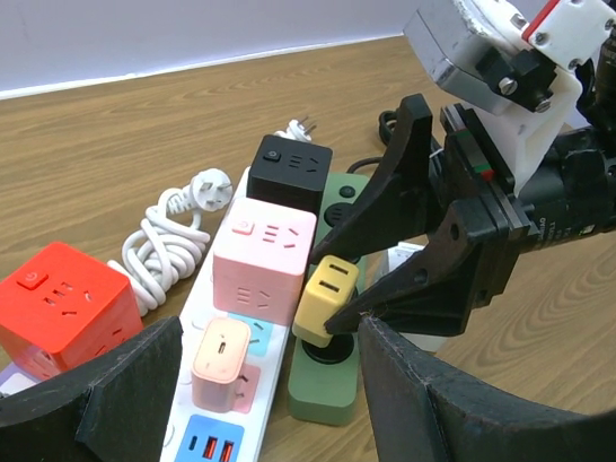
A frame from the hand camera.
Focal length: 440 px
### If a cloth is pulled across the picture starting from the right edge, which gets covered first: the short power strip located at <210, 454> or the green power strip located at <323, 386>?
the green power strip

### Project the centers of the short power strip located at <210, 454> and the green power strip located at <323, 386> onto the image's horizontal axis. Which end of the resulting interval, right or left, comes from the short power strip located at <210, 454>?
left

